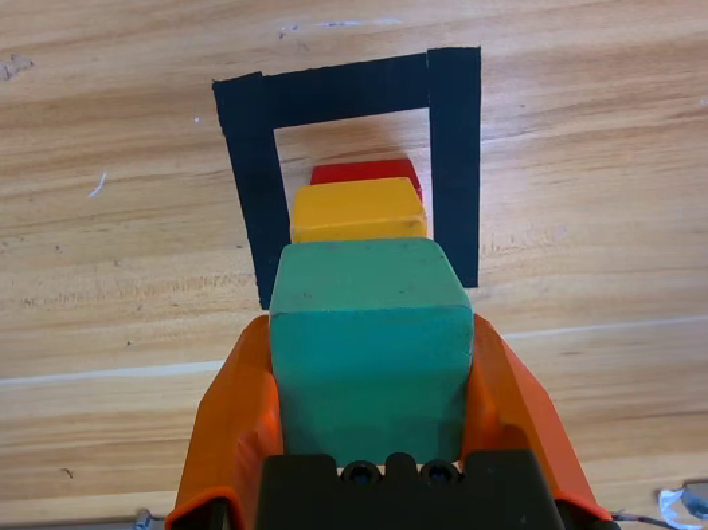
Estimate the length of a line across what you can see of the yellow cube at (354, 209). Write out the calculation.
Actual size ≈ 4.0 cm
Edge pixels: (292, 212), (422, 206)
Size in pixels = √((422 − 292)² + (212 − 206)²) = 130 px
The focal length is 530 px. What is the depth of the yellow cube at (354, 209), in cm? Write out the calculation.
Depth = focal length × actual size ÷ size in pixels = 530 × 4.0 ÷ 130 = 16.3 cm
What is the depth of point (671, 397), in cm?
27.4
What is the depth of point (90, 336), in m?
0.264
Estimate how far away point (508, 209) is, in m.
0.226
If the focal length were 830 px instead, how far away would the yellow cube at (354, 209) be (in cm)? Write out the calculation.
Depth = focal length × actual size ÷ size in pixels = 830 × 4.0 ÷ 130 = 25.5 cm
